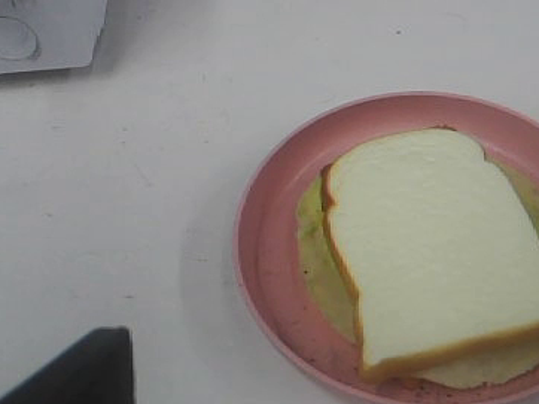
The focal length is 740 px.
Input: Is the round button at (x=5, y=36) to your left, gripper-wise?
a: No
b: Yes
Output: b
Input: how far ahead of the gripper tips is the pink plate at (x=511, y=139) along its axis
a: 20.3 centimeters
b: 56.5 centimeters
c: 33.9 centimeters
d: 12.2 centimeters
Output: c
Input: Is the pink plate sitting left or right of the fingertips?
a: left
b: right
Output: b
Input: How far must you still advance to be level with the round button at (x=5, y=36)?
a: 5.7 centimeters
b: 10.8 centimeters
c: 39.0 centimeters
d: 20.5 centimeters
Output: c
